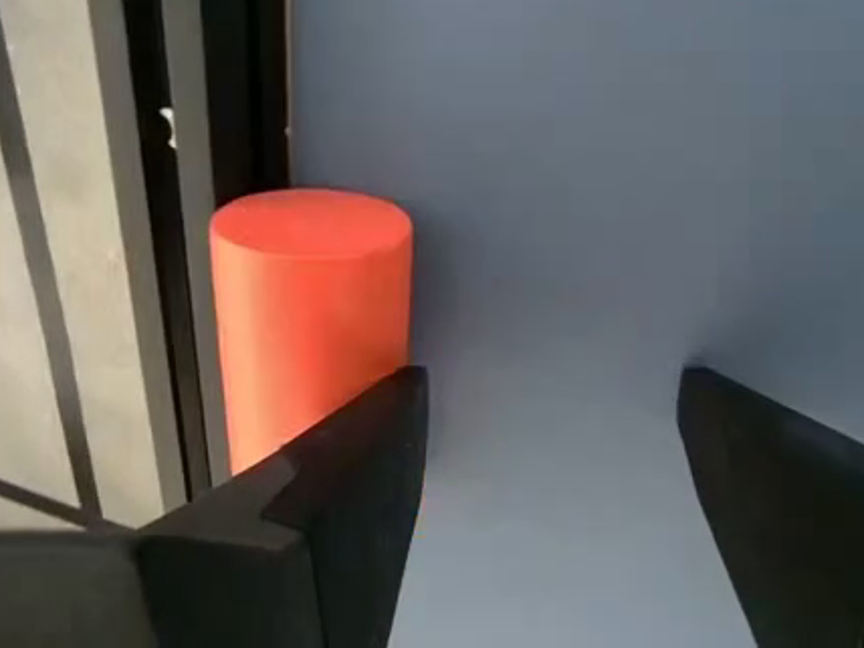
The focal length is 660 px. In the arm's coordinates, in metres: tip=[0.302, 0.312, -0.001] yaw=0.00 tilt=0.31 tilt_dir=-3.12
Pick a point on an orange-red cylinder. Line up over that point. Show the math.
Orange-red cylinder: pixel (309, 326)
Spot straight below the gripper: (559, 398)
Offset right in the image ≈ -0.032 m
Offset up in the image ≈ 0.019 m
Image right, in the arm's axes = (cos(yaw), sin(yaw)) = (cos(0.00), sin(0.00)) = (1.000, 0.000)
Image up, in the arm's axes = (-sin(yaw), cos(yaw)) = (0.000, 1.000)
Move = offset right × image right + offset up × image up = -0.032 × (1.000, 0.000) + 0.019 × (0.000, 1.000) = (-0.032, 0.019) m
Target = tip + move = (0.302, 0.312) + (-0.032, 0.019) = (0.270, 0.331) m
Distance to move = √((-0.032)² + 0.019²) = 0.037 m
Lined up before the move (within 0.02 m)? 0.037 ≥ 0.02, so no
